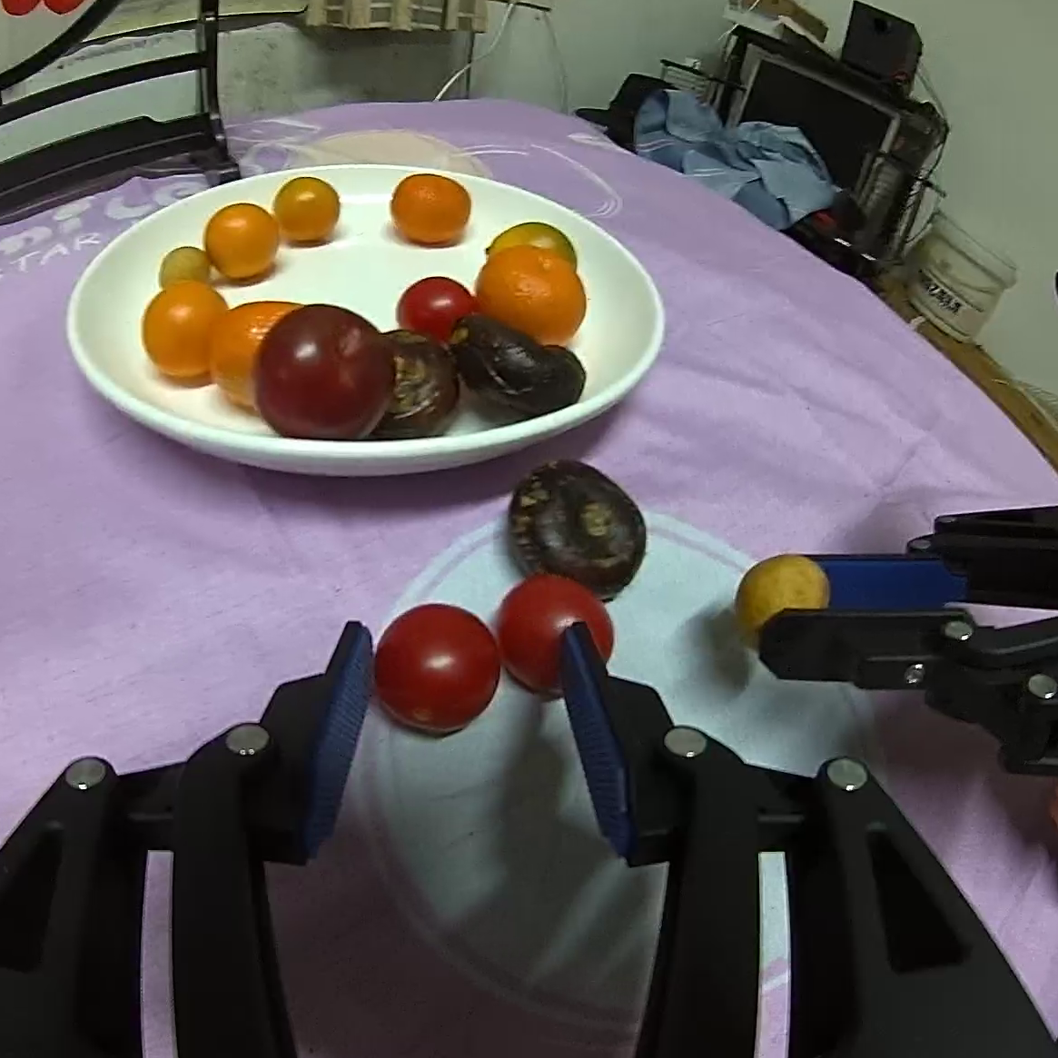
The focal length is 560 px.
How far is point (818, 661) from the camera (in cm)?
10.8
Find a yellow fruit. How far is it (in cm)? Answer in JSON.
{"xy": [784, 582], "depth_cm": 12.1}
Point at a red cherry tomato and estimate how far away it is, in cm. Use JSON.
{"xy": [436, 660], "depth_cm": 12.0}
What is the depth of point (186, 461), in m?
0.17
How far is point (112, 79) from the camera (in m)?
0.26
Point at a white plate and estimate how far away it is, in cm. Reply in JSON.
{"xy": [365, 266], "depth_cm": 26.8}
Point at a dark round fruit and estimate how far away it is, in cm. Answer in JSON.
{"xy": [325, 365], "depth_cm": 13.1}
